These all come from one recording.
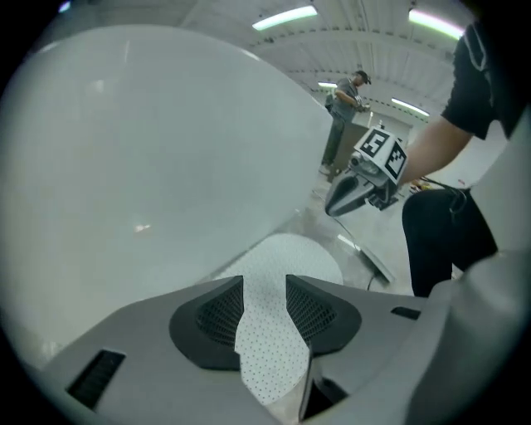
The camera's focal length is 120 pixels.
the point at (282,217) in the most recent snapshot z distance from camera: 64 centimetres
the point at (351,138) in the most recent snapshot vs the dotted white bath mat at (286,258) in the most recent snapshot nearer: the dotted white bath mat at (286,258) in the most recent snapshot
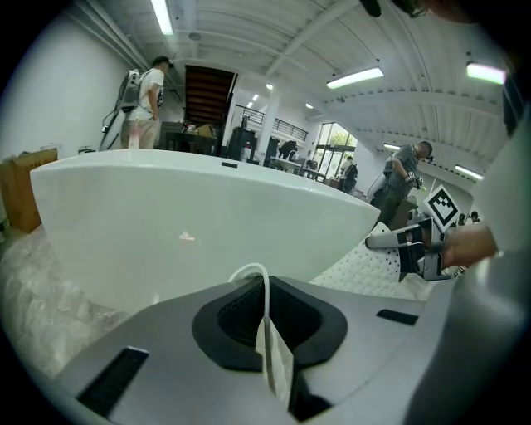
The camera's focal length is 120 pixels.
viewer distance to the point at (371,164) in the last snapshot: 469 centimetres
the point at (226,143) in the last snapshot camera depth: 304 centimetres
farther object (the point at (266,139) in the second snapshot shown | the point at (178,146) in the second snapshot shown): the point at (266,139) in the second snapshot shown
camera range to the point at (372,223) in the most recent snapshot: 59 centimetres
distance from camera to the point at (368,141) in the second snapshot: 399 centimetres
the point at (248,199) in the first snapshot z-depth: 39 centimetres
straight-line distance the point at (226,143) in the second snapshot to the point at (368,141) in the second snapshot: 560 centimetres
